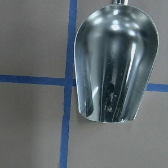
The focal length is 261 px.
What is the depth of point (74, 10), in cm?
34.9
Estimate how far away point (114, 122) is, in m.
0.329
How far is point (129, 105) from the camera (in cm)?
32.1
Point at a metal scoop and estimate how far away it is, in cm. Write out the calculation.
Pixel: (115, 71)
Edge pixels: (78, 30), (156, 30)
Span in the image = 156 - 78 = 78 px
Real span ~ 8.9 cm
Distance = focal length * real span / span in the image = 261 * 8.9 / 78 = 29.8 cm
